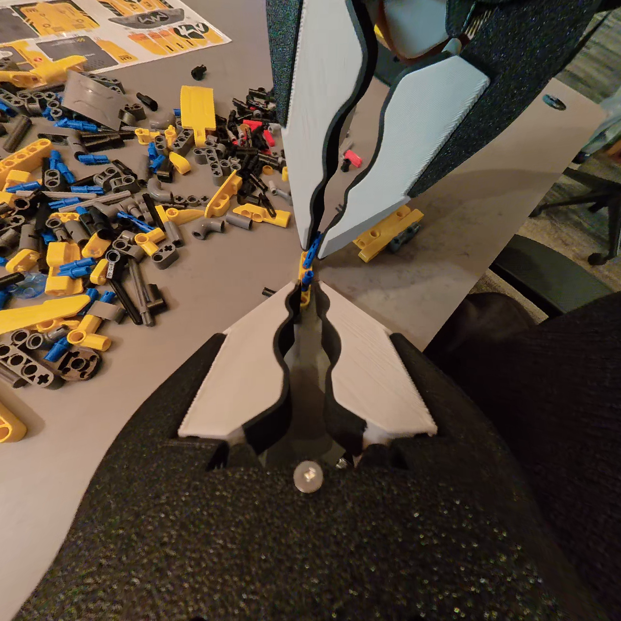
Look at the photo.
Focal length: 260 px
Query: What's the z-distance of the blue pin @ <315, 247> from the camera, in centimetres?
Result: 15.6 centimetres, roughly.
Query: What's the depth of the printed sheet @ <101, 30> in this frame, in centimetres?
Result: Estimated at 24.2 centimetres.
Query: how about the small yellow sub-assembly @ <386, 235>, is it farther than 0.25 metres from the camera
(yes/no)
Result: no
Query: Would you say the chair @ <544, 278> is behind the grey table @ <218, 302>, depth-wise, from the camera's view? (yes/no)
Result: yes
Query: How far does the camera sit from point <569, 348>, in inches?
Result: Close to 6.3 inches.
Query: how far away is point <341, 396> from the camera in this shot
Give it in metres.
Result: Roughly 0.073 metres.
